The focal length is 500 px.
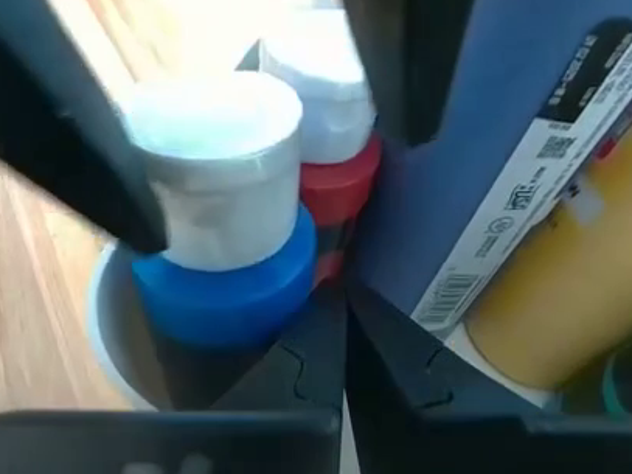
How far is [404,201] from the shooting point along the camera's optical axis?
0.392 ft

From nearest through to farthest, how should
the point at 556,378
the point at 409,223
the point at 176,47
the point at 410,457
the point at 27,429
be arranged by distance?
the point at 27,429 < the point at 410,457 < the point at 409,223 < the point at 556,378 < the point at 176,47

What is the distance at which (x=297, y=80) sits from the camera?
91mm

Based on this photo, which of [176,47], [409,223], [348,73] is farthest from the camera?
[176,47]

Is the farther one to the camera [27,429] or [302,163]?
[302,163]

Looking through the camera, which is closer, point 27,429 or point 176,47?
point 27,429

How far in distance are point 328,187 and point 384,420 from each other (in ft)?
0.16

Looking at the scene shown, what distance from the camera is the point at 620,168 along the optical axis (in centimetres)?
11.0

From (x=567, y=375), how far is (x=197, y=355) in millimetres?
122

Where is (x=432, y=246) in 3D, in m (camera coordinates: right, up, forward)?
(0.028, -0.002, 0.123)

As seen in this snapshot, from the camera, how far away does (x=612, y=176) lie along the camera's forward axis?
11.2 cm

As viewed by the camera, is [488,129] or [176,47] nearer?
[488,129]

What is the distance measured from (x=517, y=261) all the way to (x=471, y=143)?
56 millimetres

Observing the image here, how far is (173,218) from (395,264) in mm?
76

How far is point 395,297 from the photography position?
0.14 metres

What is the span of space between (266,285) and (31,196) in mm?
157

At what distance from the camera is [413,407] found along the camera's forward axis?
0.06 meters

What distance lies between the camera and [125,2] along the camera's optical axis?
0.29m

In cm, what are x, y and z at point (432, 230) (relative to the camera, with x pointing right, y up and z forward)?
(2.7, 0.1, 12.0)

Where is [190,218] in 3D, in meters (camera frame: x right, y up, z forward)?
(-0.017, 0.002, 0.067)

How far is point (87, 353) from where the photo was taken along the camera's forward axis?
158 mm

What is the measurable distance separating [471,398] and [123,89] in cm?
22.9

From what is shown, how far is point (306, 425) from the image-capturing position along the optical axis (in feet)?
0.11
